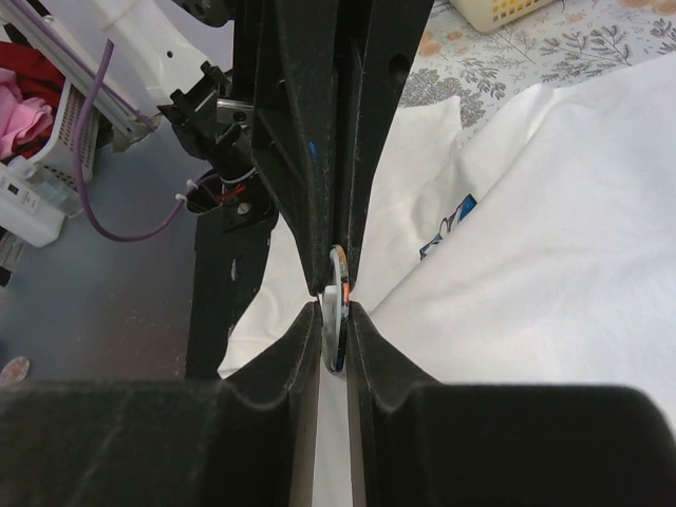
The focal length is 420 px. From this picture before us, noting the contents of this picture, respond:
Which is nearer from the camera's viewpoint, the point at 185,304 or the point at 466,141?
the point at 466,141

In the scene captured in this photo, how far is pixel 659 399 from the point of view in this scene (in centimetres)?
25.5

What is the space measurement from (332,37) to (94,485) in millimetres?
135

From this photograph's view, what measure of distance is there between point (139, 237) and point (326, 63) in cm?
48.6

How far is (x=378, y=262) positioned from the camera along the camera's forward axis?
394 mm

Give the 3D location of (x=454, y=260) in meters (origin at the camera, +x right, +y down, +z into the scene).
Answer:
(0.103, 0.002, 0.366)

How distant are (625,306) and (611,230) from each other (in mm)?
67

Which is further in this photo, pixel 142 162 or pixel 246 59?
pixel 142 162

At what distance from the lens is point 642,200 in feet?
1.081

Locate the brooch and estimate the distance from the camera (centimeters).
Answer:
(338, 277), 13.7 centimeters

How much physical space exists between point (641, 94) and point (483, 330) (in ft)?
0.914

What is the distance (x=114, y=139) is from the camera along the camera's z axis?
791mm

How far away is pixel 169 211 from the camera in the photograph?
1.965 ft

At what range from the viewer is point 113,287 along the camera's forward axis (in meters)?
0.547

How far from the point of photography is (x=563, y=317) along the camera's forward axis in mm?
305

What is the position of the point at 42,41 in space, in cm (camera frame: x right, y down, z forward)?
(-46.8, -34.3, 65.0)

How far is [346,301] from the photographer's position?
135 mm

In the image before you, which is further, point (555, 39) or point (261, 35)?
point (555, 39)
